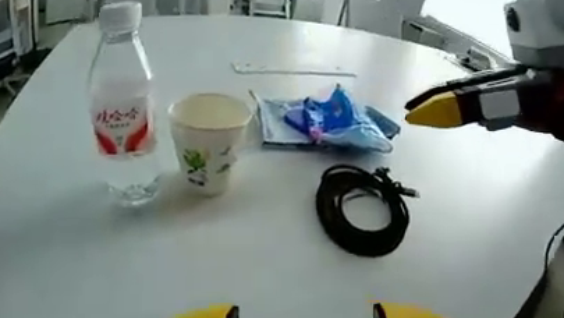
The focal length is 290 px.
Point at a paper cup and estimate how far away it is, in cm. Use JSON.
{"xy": [209, 140], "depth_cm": 22.9}
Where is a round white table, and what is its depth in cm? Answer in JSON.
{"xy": [77, 264], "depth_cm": 17.7}
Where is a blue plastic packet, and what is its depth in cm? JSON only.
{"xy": [327, 117], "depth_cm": 41.7}
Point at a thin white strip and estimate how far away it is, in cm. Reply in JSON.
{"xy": [293, 70], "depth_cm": 59.4}
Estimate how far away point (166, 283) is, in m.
0.19
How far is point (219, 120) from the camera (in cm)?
27.0
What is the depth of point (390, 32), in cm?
163.7
